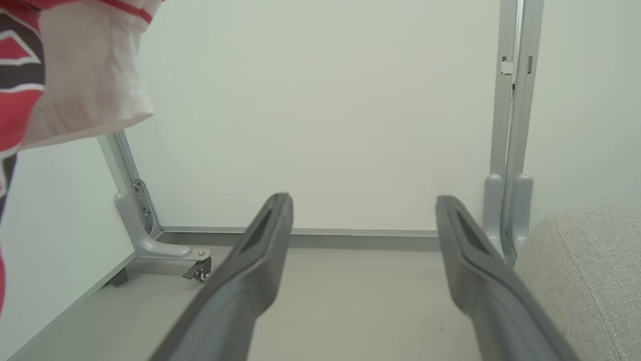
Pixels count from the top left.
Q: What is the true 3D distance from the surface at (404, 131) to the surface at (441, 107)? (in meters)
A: approximately 0.099 meters
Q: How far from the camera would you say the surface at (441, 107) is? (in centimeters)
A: approximately 77.5 centimeters
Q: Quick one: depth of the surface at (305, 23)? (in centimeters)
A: approximately 77.4 centimeters
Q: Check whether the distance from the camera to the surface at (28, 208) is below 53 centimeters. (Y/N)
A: N
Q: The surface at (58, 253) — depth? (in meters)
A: approximately 0.787 meters
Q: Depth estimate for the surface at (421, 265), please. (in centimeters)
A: approximately 89.9 centimeters
